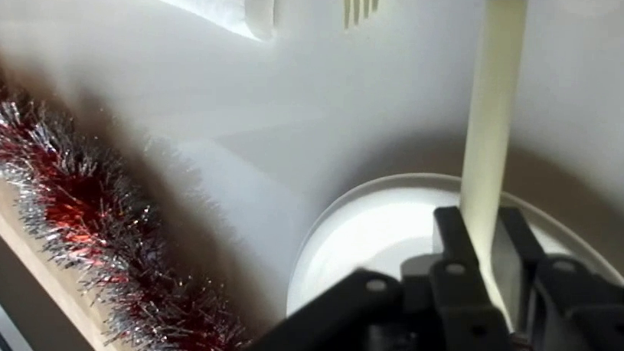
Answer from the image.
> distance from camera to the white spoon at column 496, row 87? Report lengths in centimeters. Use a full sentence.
The z-distance from the camera to the white spoon at column 496, row 87 is 14.5 cm.
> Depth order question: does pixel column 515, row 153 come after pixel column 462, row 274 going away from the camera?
yes
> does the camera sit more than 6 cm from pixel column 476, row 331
yes
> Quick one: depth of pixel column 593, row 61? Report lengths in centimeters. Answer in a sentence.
The distance from the camera to pixel column 593, row 61 comes out to 19.6 cm.
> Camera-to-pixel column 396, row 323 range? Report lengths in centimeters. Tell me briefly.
The depth of pixel column 396, row 323 is 11.7 cm.
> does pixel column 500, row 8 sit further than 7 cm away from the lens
yes
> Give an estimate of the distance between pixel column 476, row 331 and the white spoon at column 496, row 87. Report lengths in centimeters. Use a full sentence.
The distance of pixel column 476, row 331 from the white spoon at column 496, row 87 is about 7.4 cm.
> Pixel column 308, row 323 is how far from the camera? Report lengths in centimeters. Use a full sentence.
From where the picture was taken, pixel column 308, row 323 is about 10.9 cm away.
